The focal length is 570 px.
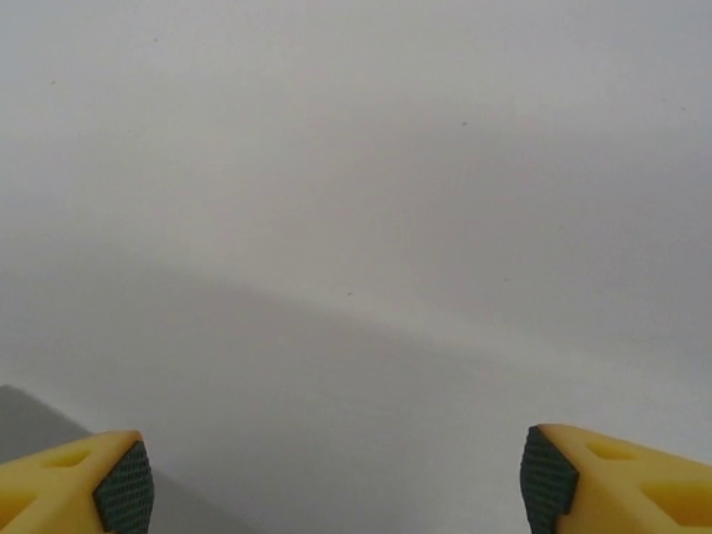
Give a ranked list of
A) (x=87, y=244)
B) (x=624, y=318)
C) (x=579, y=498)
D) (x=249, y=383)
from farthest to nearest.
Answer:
(x=87, y=244), (x=249, y=383), (x=624, y=318), (x=579, y=498)

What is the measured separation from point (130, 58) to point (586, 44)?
0.948ft

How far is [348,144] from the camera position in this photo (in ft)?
0.998

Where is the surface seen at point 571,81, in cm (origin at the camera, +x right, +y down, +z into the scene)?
(10.7, -9.2, 28.0)

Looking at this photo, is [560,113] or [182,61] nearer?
[560,113]

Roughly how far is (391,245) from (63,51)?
0.998 ft

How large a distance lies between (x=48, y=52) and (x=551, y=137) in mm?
363

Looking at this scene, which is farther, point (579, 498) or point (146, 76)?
point (146, 76)

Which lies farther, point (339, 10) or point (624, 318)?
point (339, 10)

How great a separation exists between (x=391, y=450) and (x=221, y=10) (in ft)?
0.979

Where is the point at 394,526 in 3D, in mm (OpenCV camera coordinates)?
(15, 105, 236)

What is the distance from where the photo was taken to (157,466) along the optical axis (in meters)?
0.271

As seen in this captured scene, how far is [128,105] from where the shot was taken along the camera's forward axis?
0.362 m

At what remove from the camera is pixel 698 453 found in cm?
21.6

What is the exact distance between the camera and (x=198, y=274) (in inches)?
11.87

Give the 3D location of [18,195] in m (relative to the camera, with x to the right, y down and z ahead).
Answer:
(-0.223, -0.047, 0.362)

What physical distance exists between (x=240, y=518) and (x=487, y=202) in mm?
183

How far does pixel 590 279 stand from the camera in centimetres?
24.7

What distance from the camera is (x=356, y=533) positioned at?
0.238 metres

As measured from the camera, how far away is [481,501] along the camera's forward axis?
23.0 centimetres

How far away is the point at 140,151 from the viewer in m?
0.345

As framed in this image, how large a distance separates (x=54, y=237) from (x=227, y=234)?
121 millimetres

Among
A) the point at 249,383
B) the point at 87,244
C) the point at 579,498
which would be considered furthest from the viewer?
the point at 87,244
